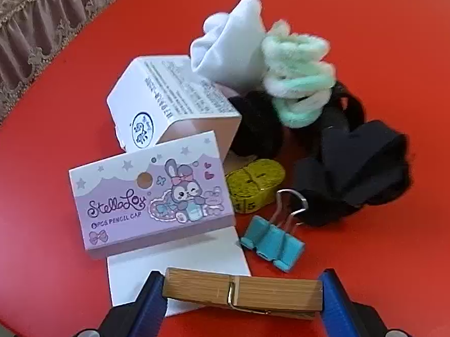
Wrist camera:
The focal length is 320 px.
A straight line from the pink cartoon box at (164, 192) to the blue binder clip at (269, 238) would be 49 mm long.
The pink cartoon box at (164, 192) is roughly 38 mm across.
In this image, the depth of the pink cartoon box at (164, 192) is roughly 123 mm.
The camera is separated from the blue binder clip at (269, 238) by 135 mm.
